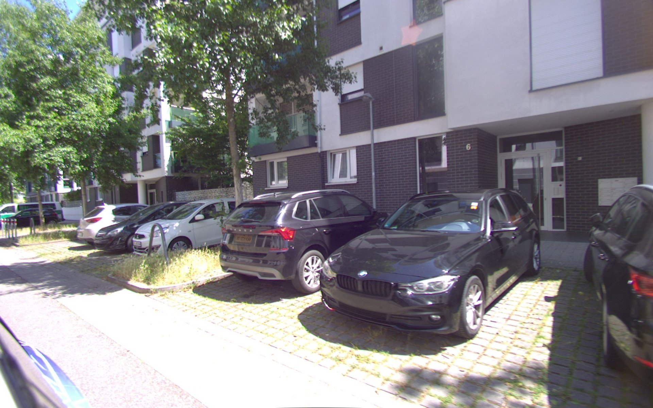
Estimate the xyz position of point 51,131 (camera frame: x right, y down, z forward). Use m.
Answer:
(-11.28, -2.89, 14.18)

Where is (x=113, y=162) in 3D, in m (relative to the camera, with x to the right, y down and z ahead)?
(-9.85, -1.85, 16.05)

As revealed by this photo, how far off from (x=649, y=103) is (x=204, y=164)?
17496mm

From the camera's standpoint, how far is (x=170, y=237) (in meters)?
8.50

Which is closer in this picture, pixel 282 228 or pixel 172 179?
pixel 282 228

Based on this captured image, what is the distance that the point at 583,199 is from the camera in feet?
31.1

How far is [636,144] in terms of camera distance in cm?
846

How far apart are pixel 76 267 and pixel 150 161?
1585cm

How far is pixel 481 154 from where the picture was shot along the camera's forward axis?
9.66 metres

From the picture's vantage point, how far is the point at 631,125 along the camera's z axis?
28.0 ft

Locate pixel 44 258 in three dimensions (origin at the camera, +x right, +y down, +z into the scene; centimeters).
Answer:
(-903, 177, 1106)

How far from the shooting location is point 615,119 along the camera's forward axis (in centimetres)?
877

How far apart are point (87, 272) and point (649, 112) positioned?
13045 mm

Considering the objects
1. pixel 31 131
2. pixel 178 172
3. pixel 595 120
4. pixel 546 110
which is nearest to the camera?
pixel 546 110

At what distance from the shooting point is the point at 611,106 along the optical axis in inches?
297

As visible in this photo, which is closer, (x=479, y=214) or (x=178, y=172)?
(x=479, y=214)

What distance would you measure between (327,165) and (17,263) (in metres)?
10.3

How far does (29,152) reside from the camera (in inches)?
536

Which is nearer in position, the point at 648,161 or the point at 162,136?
the point at 648,161

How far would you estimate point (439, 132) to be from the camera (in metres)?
10.0

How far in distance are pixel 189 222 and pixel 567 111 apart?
9.53 m

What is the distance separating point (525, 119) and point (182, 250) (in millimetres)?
9288

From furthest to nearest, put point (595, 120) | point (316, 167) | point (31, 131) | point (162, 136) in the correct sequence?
point (162, 136), point (31, 131), point (316, 167), point (595, 120)
